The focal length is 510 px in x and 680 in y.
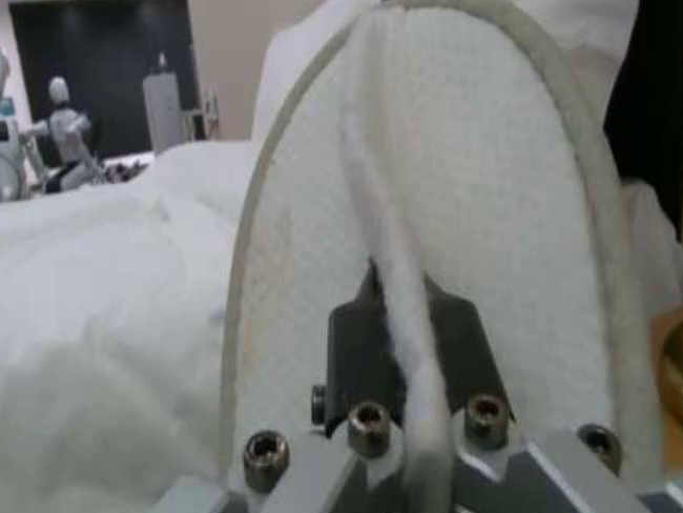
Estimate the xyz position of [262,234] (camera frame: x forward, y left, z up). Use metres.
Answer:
(0.169, 0.026, 0.005)

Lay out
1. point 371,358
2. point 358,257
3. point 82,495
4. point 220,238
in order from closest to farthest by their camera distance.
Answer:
point 371,358 → point 358,257 → point 82,495 → point 220,238

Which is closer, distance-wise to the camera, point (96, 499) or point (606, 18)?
point (96, 499)

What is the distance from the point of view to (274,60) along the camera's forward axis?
1.480 metres

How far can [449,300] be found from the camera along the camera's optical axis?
12.2 centimetres

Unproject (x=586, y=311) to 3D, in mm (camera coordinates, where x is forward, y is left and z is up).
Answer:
(123, -60, -10)

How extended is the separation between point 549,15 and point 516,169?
589 millimetres

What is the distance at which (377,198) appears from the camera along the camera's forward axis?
0.140 metres

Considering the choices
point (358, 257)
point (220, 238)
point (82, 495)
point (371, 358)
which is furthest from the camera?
point (220, 238)

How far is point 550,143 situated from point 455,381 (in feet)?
0.210

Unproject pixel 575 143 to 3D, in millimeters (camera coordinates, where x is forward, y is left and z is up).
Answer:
(136, -62, 22)

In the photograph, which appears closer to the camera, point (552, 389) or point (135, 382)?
point (552, 389)

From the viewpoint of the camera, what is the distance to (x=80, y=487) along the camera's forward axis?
0.377 meters

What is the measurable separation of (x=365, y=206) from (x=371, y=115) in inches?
1.01

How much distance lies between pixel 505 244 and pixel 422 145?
3.4cm

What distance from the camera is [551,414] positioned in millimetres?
119

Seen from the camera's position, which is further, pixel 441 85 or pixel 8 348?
pixel 8 348

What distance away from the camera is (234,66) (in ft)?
8.857

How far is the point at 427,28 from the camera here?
16.1 cm

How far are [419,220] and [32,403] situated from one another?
35.5 cm

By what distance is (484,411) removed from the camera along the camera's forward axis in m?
0.095

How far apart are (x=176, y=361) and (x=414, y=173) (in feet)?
1.032

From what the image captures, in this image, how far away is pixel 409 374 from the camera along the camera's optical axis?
0.104 metres
